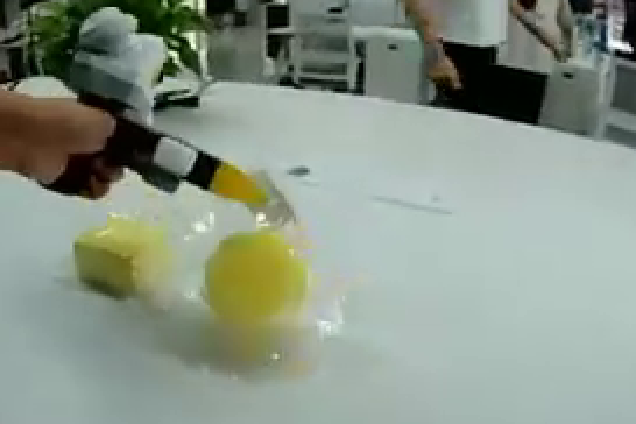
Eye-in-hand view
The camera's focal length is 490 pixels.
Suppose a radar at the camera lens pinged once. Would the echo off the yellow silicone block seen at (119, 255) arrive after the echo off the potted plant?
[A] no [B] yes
A

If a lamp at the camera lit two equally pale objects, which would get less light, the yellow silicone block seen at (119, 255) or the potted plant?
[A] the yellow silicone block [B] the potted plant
B

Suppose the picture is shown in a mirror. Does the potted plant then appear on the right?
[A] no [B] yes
B

